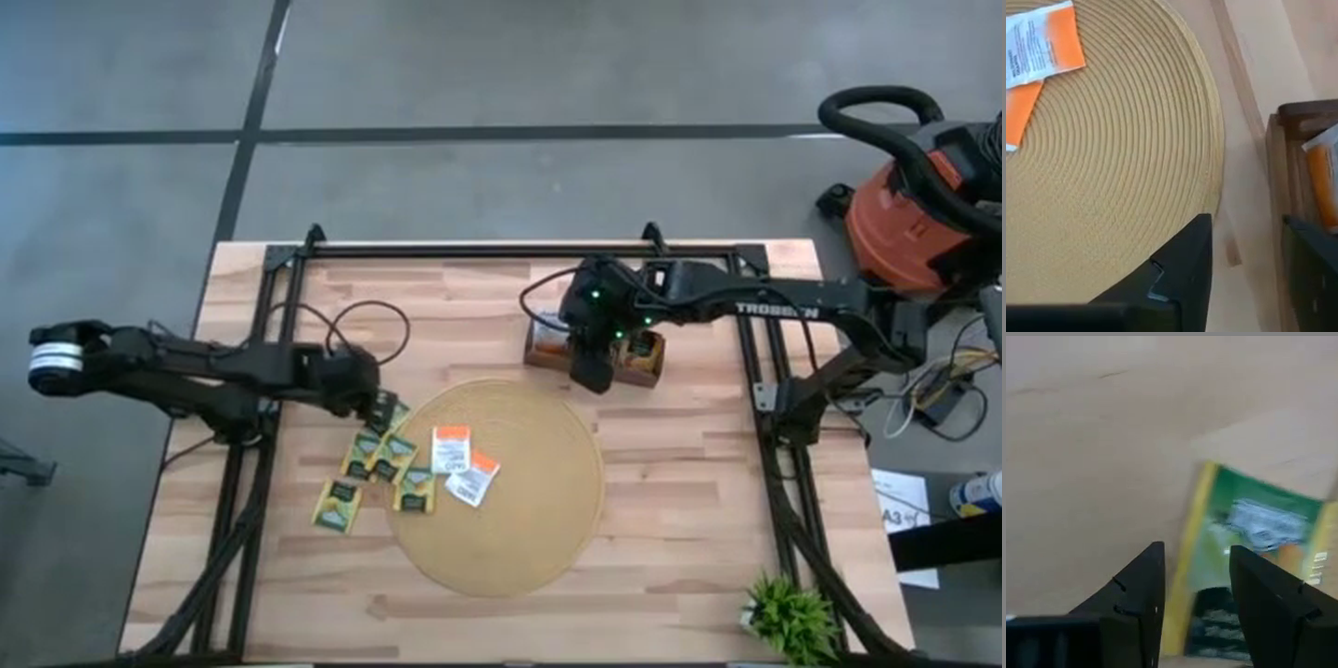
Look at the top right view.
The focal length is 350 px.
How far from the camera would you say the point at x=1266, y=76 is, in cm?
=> 26.7 cm
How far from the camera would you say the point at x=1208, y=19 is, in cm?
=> 28.7 cm
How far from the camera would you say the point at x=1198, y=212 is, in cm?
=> 25.4 cm
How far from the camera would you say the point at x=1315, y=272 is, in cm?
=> 7.6 cm
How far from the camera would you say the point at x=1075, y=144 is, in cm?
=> 28.6 cm
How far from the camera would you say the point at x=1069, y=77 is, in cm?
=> 29.9 cm
